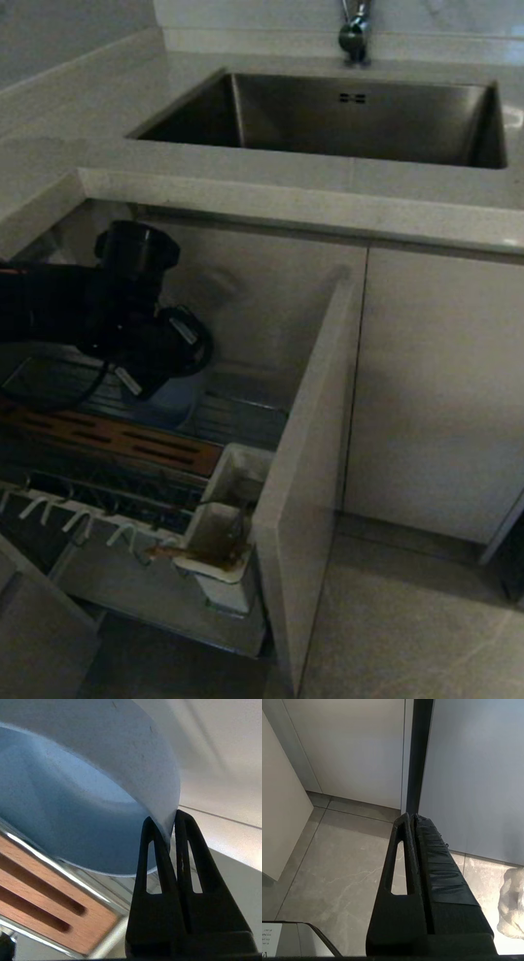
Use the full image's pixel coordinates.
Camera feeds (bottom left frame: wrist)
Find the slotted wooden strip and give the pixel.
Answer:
(1,870)

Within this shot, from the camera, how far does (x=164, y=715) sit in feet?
1.00

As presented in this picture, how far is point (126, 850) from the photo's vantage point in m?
0.18

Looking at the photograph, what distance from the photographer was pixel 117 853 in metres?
0.18

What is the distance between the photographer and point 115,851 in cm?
18.3
